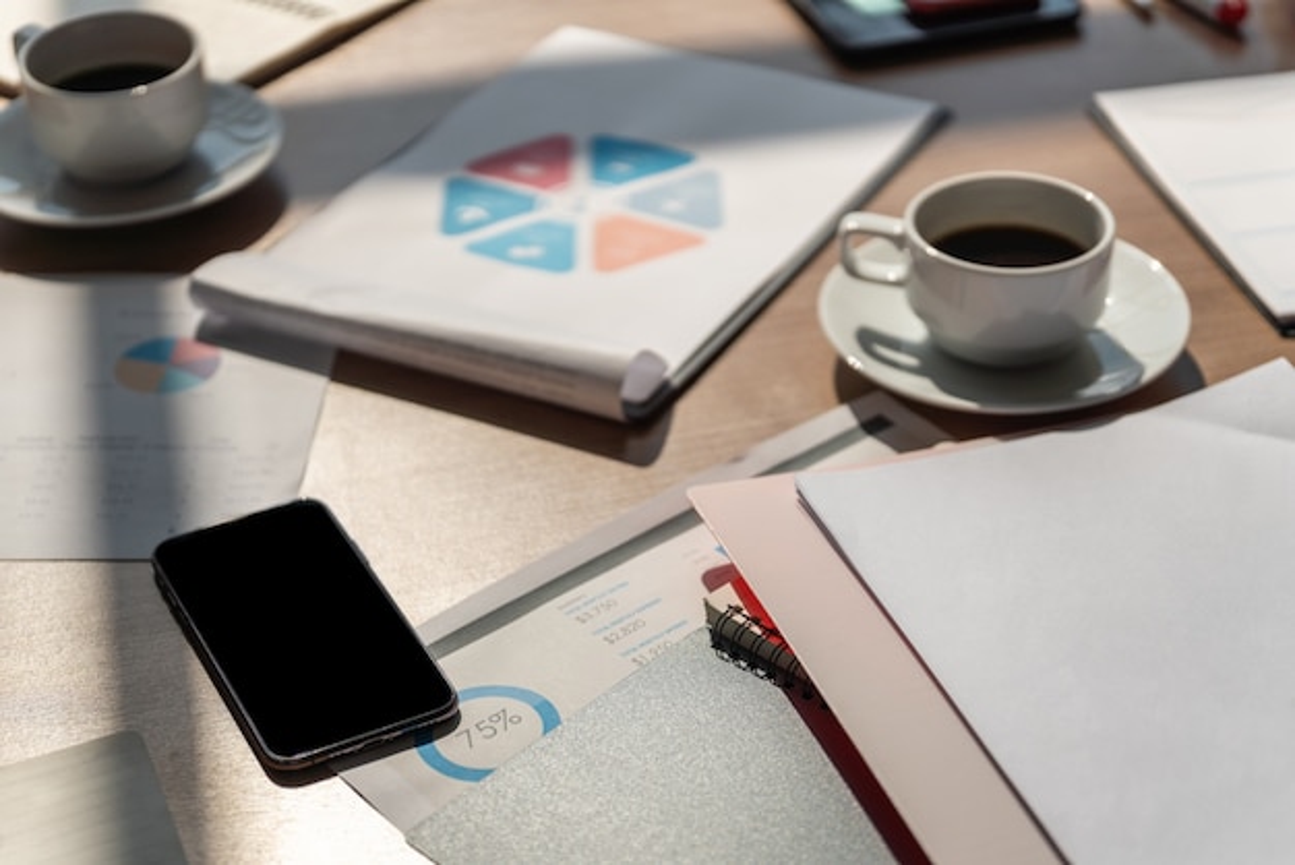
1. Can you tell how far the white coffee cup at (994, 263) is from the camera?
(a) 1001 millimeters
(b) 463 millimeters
a
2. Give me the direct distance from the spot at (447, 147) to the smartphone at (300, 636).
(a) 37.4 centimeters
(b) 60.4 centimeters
a
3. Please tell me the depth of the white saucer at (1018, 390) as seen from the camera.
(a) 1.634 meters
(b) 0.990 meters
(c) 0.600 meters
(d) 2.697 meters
b
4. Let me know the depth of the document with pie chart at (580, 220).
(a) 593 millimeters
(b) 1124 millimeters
b
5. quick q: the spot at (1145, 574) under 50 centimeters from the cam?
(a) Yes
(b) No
b
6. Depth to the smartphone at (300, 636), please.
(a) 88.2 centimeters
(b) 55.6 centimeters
a
